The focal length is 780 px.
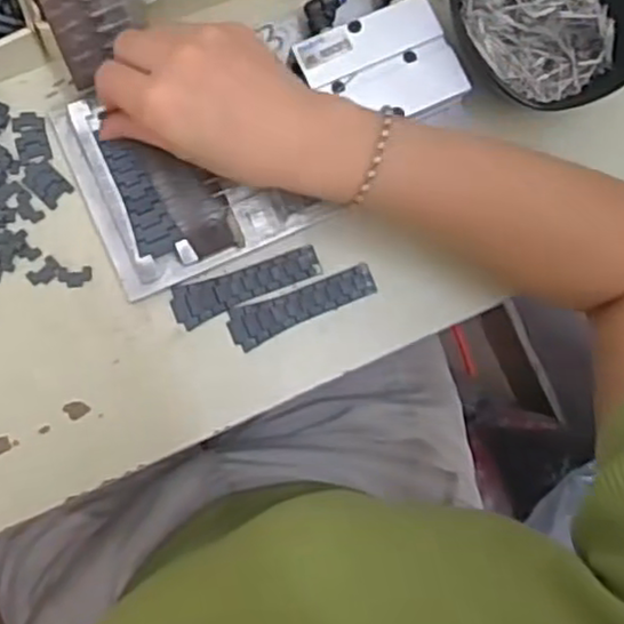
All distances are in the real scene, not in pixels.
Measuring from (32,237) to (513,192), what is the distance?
0.843 ft

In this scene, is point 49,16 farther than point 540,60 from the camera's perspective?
No

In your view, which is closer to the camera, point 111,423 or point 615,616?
point 615,616

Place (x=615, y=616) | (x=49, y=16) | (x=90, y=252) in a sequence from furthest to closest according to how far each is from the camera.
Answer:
(x=90, y=252) > (x=49, y=16) > (x=615, y=616)

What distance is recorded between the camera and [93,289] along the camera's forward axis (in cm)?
42.5

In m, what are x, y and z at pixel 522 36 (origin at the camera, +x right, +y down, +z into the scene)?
(0.119, -0.157, 0.448)

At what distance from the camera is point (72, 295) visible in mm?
424

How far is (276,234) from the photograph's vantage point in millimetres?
435

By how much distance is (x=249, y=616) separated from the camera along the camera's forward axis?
1.136 ft

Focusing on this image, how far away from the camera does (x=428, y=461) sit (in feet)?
1.962

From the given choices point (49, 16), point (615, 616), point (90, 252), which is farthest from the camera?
point (90, 252)

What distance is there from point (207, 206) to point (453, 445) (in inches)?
12.34

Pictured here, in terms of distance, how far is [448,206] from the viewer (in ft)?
1.365

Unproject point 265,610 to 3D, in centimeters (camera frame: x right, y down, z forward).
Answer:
(-2.1, 13.1, 34.8)

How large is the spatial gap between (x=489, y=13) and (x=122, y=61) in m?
0.215

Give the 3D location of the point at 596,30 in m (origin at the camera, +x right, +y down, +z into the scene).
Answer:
(0.163, -0.163, 0.459)

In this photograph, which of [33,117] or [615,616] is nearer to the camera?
[615,616]

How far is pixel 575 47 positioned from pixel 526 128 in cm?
5.1

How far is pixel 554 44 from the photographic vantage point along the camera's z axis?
44.9cm

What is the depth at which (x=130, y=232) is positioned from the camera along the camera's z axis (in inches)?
16.21

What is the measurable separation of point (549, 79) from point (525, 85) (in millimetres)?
14

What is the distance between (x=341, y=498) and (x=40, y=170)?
9.52 inches

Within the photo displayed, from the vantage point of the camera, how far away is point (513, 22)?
45.0 cm
